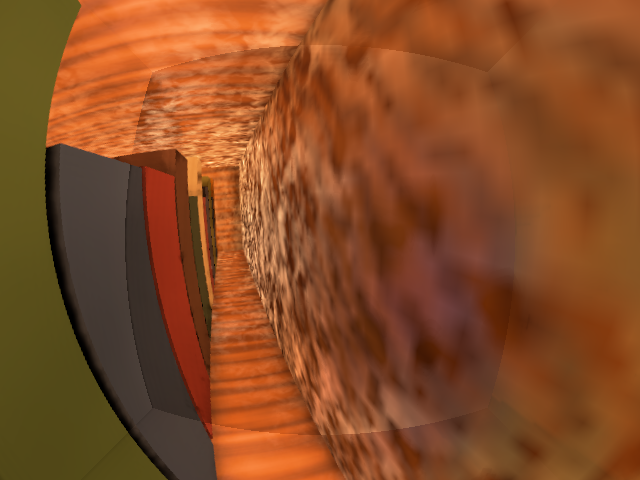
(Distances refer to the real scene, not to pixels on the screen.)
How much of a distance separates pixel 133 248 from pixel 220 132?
1.695 ft

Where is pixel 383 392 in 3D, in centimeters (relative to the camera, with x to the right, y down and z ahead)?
(3.7, 8.9, 12.3)

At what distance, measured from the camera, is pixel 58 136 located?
0.266 m

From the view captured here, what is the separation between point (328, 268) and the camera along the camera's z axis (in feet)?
0.616

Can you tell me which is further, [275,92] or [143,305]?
[275,92]

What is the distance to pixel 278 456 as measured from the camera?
22.3 cm

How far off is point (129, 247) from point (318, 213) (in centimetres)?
14.3

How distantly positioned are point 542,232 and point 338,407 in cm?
21.8

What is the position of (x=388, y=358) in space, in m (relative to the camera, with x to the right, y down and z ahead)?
(0.036, 0.063, 0.119)

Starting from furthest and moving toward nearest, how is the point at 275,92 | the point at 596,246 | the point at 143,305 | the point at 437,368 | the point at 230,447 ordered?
1. the point at 275,92
2. the point at 230,447
3. the point at 143,305
4. the point at 437,368
5. the point at 596,246

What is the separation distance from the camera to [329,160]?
0.168 meters

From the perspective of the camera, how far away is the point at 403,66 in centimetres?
8.5

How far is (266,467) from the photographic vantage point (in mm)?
204

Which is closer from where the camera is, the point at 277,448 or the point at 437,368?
the point at 437,368

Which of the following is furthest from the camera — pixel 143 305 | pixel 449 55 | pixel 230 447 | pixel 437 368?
pixel 230 447

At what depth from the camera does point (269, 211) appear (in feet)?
1.360

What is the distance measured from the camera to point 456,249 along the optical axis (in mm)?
76

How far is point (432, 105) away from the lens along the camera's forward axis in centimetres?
7.6

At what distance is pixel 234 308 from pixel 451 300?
653 millimetres

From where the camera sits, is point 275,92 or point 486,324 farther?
point 275,92

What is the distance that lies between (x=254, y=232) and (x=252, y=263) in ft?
0.658

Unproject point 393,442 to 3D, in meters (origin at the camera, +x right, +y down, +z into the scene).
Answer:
(0.045, 0.124, 0.111)

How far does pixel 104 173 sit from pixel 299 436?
35.0 centimetres
